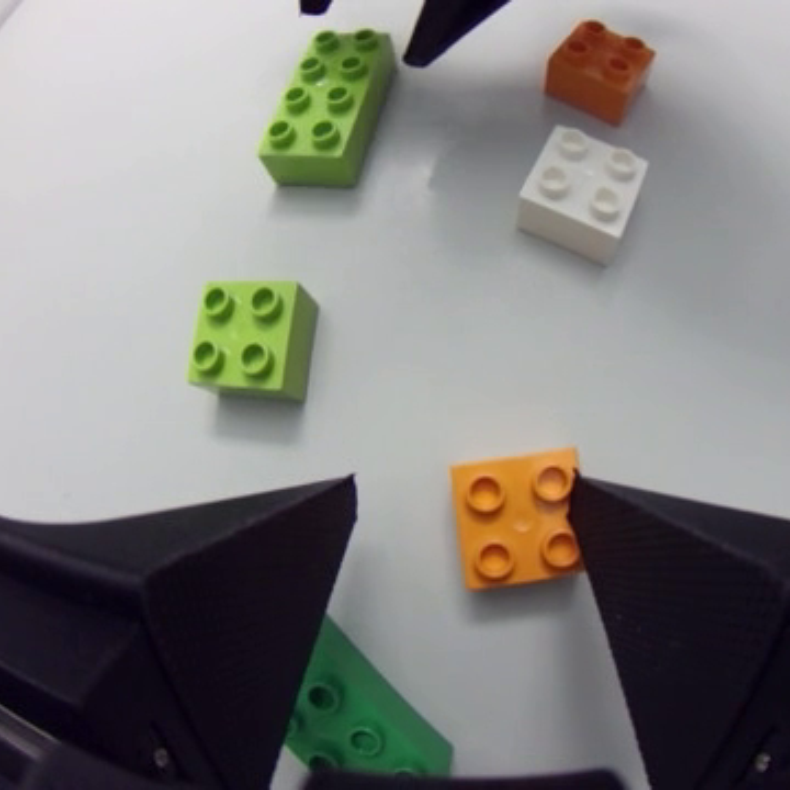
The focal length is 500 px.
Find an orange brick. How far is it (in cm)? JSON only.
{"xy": [521, 521], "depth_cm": 11.4}
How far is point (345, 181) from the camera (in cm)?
15.9
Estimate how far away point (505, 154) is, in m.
0.162
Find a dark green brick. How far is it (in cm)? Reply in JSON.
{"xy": [356, 707], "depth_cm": 10.3}
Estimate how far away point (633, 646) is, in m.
0.085
